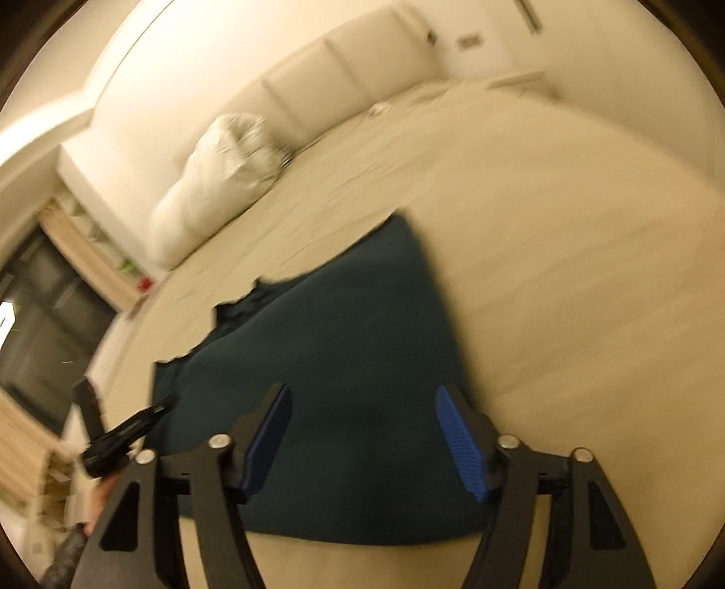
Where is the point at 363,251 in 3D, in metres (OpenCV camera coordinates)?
(0.001, -0.053, 0.238)

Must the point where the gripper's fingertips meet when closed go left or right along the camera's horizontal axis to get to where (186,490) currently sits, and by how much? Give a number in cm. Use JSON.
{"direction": "left", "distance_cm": 5.2}

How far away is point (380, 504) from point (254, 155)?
1489mm

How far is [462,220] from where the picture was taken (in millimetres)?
241

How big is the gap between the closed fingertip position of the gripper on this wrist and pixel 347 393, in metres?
0.042

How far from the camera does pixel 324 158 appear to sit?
2.911 ft

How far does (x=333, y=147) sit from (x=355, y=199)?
0.673 meters

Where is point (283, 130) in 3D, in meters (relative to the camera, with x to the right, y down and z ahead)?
(-0.503, -1.166, 1.451)

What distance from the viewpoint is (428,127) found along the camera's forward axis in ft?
1.761

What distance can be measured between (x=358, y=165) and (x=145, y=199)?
7.205ft

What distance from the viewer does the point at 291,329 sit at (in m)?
0.233

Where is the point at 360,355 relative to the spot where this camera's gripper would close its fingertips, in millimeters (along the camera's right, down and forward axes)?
(-2, -9, 49)

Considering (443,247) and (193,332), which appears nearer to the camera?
(443,247)

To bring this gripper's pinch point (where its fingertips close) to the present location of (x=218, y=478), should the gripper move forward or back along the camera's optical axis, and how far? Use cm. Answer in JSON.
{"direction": "back", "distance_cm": 7.6}

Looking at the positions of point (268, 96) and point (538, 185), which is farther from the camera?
point (268, 96)

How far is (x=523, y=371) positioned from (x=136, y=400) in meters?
0.802

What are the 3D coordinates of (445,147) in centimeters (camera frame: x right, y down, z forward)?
(14.6, -28.9, 41.2)

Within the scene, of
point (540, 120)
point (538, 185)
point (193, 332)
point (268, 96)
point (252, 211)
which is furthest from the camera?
point (268, 96)

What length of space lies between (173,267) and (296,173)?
973 millimetres

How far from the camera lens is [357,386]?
0.166m

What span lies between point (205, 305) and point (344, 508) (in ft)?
1.924

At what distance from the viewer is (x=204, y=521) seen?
0.039m

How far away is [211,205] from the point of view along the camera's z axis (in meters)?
1.062

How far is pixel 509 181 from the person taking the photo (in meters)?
0.246

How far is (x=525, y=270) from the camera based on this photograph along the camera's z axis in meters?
0.171

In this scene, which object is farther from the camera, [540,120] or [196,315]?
[196,315]

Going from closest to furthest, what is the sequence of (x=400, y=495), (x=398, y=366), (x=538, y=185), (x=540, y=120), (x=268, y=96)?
1. (x=400, y=495)
2. (x=398, y=366)
3. (x=538, y=185)
4. (x=540, y=120)
5. (x=268, y=96)
